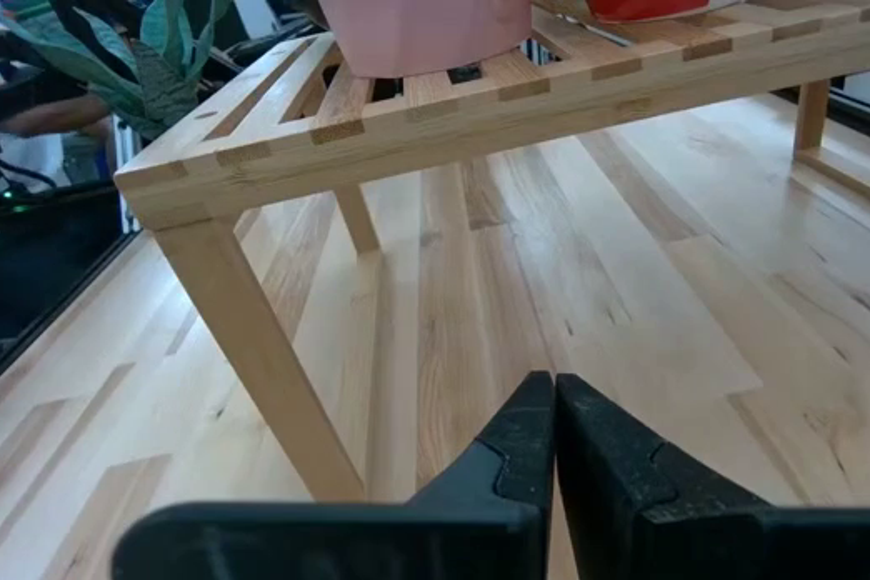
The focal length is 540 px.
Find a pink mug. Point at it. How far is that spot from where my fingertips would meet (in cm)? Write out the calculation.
Where the fingertips would meet: pixel (559, 398), depth ~ 10.9 cm
Pink mug: pixel (402, 35), depth ~ 19.2 cm
Forward = object depth - fingertip depth = 19.2 - 10.9 = 8.3 cm
Right of the fingertips ~ -4.8 cm
Down from the fingertips ~ -11.5 cm
Distance = sqrt(forward**2 + right**2 + down**2) = sqrt(8.3**2 + (-4.8)**2 + (-11.5)**2) = 15.0 cm
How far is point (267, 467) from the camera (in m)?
0.30
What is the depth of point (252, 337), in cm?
19.7
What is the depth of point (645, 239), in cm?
42.9
